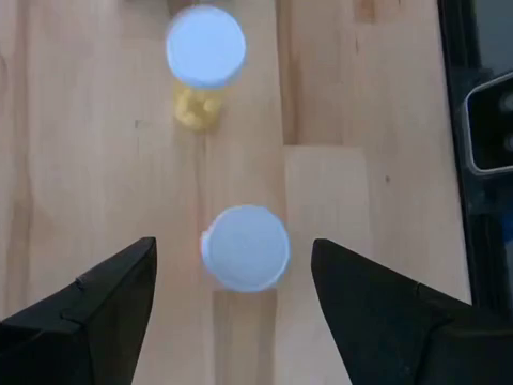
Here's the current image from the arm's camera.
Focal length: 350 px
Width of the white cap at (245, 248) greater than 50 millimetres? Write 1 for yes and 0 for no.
0

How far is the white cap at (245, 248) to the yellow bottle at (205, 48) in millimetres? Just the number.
66

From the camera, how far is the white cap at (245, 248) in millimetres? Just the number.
105

